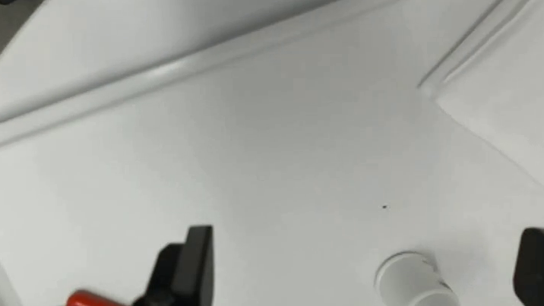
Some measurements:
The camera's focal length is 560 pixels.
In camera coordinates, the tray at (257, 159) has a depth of 39.5 cm.
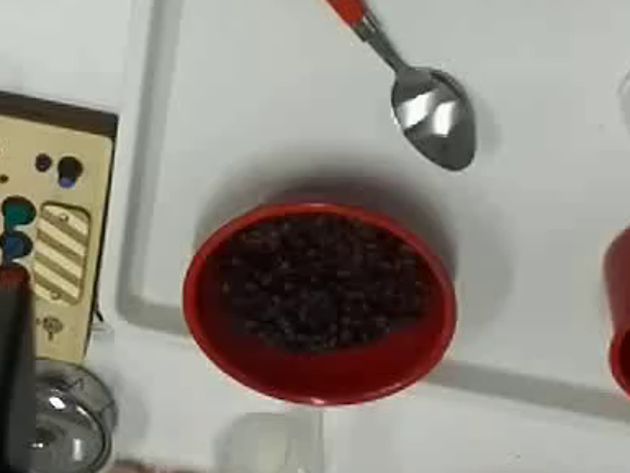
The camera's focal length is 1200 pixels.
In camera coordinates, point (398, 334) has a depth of 81.2 cm.
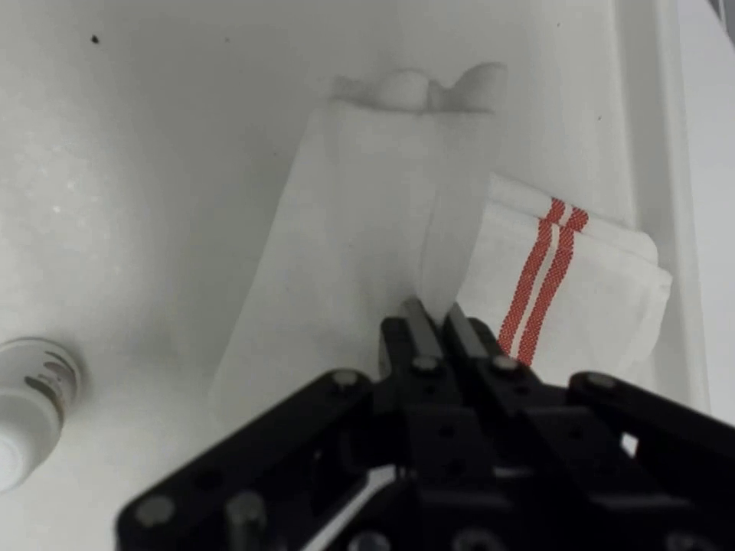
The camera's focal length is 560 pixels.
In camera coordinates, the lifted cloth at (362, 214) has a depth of 18.6 cm.
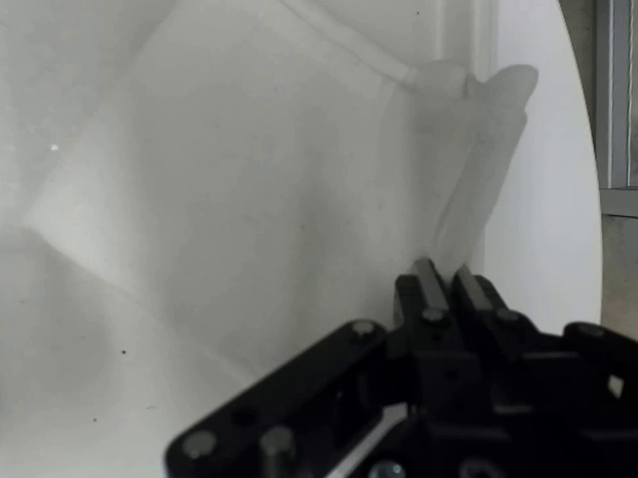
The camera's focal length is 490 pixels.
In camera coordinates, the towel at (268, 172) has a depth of 24.8 cm.
